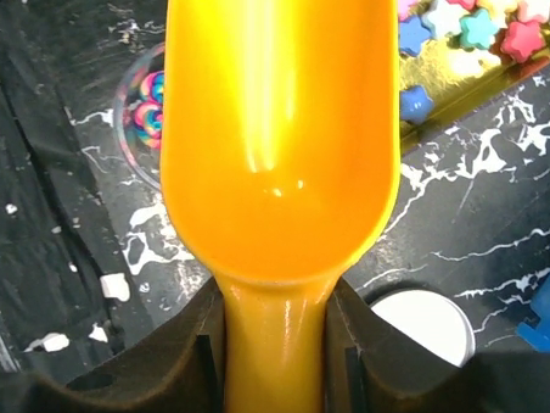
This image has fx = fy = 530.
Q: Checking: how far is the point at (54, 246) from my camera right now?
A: I'd estimate 13.2 inches.
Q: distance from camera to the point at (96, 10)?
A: The point at (96, 10) sits about 12.2 inches away.
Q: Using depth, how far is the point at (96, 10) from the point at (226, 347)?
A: 10.3 inches
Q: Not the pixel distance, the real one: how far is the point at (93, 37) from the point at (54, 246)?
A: Roughly 5.2 inches in a straight line.
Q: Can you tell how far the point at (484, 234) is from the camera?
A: 13.6 inches, roughly.
